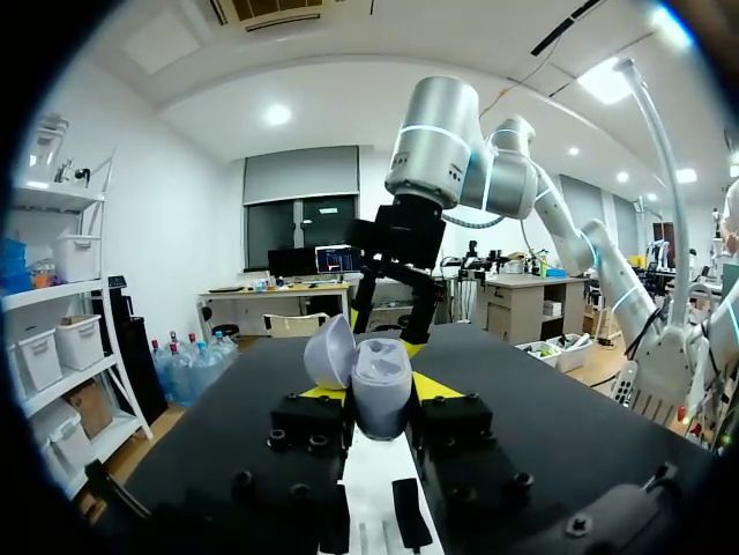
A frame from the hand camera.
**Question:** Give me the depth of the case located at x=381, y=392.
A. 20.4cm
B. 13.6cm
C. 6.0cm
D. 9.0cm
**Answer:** D

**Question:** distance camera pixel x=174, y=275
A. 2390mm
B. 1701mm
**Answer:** B

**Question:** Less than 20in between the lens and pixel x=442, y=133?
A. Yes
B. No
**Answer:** A

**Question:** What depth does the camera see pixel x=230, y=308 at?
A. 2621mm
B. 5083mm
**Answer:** A

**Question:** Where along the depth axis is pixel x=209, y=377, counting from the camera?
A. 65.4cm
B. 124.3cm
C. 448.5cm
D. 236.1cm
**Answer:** B

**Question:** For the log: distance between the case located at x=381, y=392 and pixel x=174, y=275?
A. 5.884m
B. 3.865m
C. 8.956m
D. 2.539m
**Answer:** D

